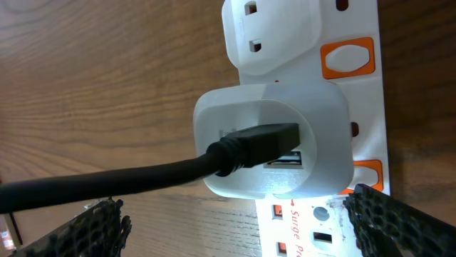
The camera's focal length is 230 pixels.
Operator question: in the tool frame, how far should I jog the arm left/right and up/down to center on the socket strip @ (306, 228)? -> Right: 43 millimetres, down: 28 millimetres.
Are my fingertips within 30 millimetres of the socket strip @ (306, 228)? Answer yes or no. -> No.
